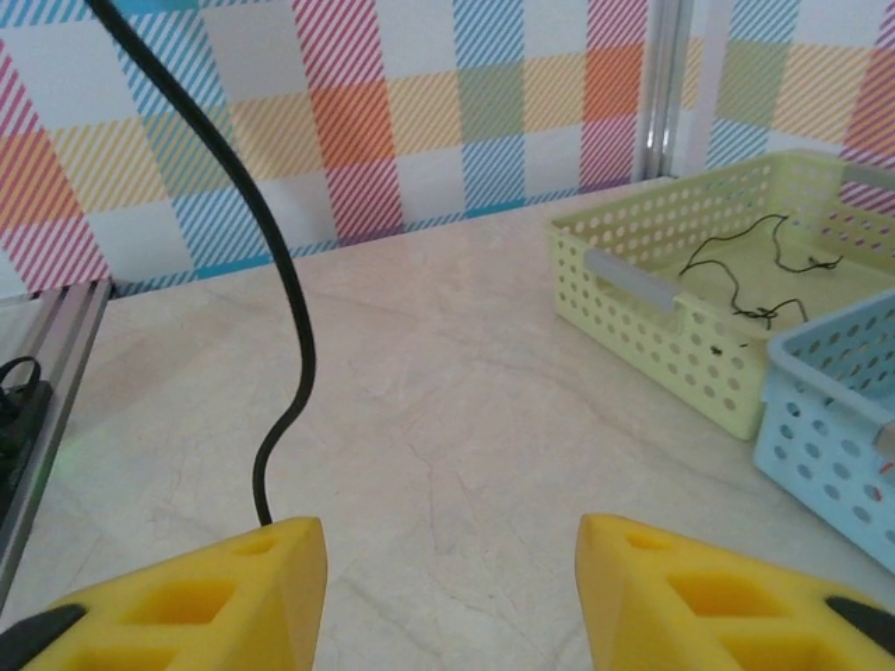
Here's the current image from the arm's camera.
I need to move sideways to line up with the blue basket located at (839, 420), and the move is 18 cm right.
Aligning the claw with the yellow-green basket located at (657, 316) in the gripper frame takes 14 cm right and 7 cm down.
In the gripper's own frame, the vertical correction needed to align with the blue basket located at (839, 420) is 7 cm down.
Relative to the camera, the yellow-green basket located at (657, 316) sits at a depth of 35 cm.
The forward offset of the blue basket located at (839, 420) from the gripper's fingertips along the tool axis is 14 cm.
